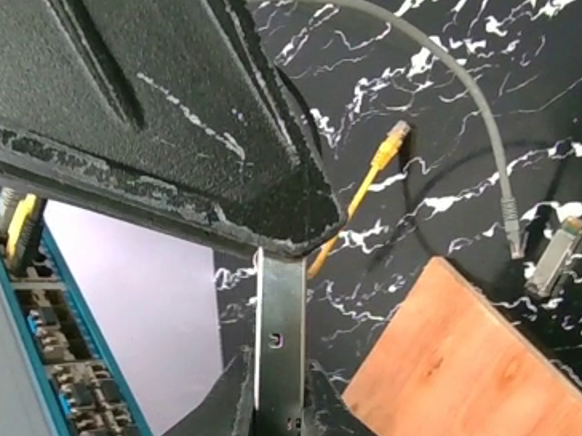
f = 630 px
Where, left or right, would the switch ports near column 66, row 371 be in a left-right mirrored copy of the picture? Answer: Right.
If you traced a finger across the picture starting from its right side, would it hit the switch ports near column 66, row 371 after the plug near column 280, row 326? Answer: Yes.
If the camera were focused on the plug near column 280, row 326, would switching to the switch ports near column 66, row 371 mean focusing farther away? Answer: Yes.
